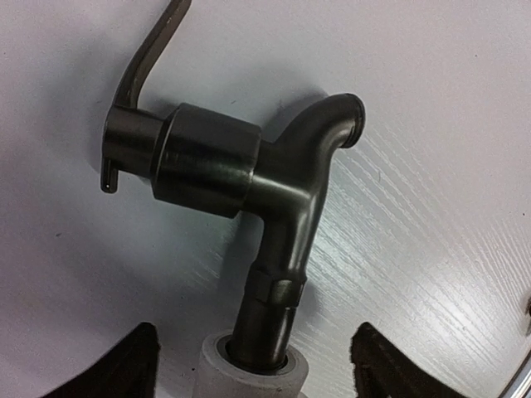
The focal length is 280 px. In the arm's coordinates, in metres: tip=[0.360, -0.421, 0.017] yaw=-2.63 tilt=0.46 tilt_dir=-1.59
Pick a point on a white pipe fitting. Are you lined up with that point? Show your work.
White pipe fitting: pixel (249, 385)
Spot straight below the gripper: (259, 337)
Error right in the image ≈ -0.010 m
Error up in the image ≈ -0.003 m
Image right, in the arm's axes = (cos(yaw), sin(yaw)) = (cos(-2.63), sin(-2.63)) = (-0.872, -0.490)
Image up, in the arm's axes = (-sin(yaw), cos(yaw)) = (0.490, -0.872)
Move = error right * image right + error up * image up = -0.010 * (-0.872, -0.490) + (-0.003) * (0.490, -0.872) = (0.007, 0.008) m
New position = tip + move = (0.360, -0.421) + (0.007, 0.008) = (0.367, -0.413) m
Length of the move = sqrt(0.007^2 + 0.008^2) = 0.011 m
Lined up (within 0.02 m)? 0.011 < 0.02, so yes
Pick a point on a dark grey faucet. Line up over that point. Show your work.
Dark grey faucet: pixel (274, 182)
Spot straight below the gripper: (259, 337)
Error right in the image ≈ 0.000 m
Error up in the image ≈ 0.055 m
Image right, in the arm's axes = (cos(yaw), sin(yaw)) = (cos(-2.63), sin(-2.63)) = (-0.872, -0.490)
Image up, in the arm's axes = (-sin(yaw), cos(yaw)) = (0.490, -0.872)
Move = error right * image right + error up * image up = 0.000 * (-0.872, -0.490) + 0.055 * (0.490, -0.872) = (0.027, -0.048) m
New position = tip + move = (0.360, -0.421) + (0.027, -0.048) = (0.387, -0.469) m
Length of the move = sqrt(0.027^2 + (-0.048)^2) = 0.055 m
Lined up before moving (within 0.02 m)? 0.055 >= 0.02, so no
